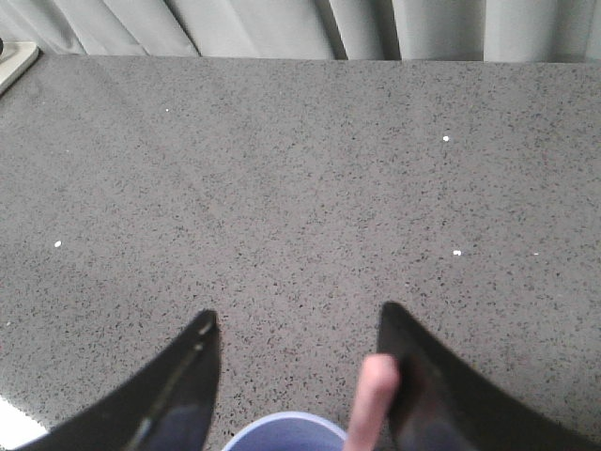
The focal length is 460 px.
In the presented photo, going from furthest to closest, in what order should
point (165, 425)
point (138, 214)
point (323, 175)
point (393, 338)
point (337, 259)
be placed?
point (138, 214)
point (323, 175)
point (337, 259)
point (393, 338)
point (165, 425)

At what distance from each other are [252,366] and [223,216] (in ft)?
0.499

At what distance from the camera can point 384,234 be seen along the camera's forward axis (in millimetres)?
370

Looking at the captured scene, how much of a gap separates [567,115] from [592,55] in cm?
8.9

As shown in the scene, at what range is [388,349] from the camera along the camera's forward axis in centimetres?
11.2

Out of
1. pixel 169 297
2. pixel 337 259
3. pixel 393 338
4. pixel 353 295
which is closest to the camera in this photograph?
pixel 393 338

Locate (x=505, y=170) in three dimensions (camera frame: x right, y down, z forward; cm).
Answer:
(16.5, -3.5, 36.9)

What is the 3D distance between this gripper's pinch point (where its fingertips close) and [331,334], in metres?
0.225

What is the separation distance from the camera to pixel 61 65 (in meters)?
0.735

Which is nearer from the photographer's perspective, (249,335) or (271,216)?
(249,335)

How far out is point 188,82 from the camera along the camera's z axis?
59.1 centimetres

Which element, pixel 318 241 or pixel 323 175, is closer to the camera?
pixel 318 241

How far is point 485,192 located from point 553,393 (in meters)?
0.152

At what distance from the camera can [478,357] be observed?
0.295 meters

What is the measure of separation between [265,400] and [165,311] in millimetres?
123

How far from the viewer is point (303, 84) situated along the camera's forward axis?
20.29 inches

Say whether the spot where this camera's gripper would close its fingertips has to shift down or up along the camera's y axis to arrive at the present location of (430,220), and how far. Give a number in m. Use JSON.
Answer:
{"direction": "up", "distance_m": 0.027}

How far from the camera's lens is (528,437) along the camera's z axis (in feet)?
0.206

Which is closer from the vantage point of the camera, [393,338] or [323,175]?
[393,338]

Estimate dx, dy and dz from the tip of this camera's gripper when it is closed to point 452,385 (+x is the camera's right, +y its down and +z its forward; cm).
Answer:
(2.3, -0.3, -3.9)

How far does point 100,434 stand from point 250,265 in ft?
1.088

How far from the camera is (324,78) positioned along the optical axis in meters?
0.509

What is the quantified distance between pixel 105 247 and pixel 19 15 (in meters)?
0.493

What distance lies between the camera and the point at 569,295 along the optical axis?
0.300 meters

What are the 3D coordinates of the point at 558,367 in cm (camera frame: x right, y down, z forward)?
(15.5, 9.1, 27.8)

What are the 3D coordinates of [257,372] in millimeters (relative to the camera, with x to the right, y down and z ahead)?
(-29, 114, 335)

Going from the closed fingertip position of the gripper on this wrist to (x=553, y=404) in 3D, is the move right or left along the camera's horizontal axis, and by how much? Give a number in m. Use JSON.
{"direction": "right", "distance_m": 0.144}
